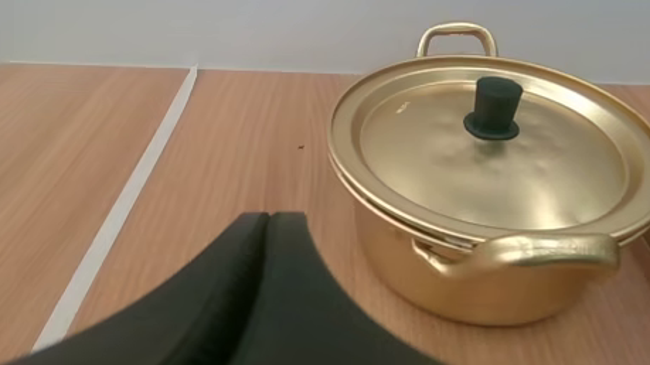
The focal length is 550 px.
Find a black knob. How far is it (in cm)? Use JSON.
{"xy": [493, 105], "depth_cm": 26.9}
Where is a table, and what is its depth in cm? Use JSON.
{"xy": [3, 190], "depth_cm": 35.5}
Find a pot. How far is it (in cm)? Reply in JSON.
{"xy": [497, 262], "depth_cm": 19.6}
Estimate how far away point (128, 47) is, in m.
0.501
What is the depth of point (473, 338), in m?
0.267
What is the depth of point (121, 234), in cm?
32.2
